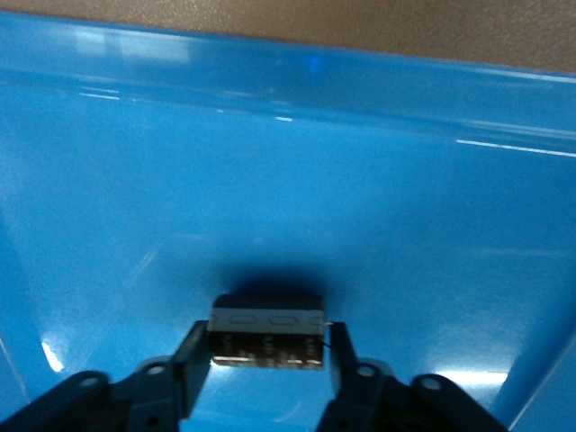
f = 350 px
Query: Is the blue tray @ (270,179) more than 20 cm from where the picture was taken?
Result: Nope
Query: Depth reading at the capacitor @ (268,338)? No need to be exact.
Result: 14 cm
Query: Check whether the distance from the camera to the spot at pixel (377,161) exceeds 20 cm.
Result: Nope
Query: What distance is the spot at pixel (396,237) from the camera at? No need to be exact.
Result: 14 cm
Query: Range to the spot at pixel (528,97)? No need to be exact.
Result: 11 cm
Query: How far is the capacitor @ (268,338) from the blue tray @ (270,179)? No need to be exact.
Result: 6 cm
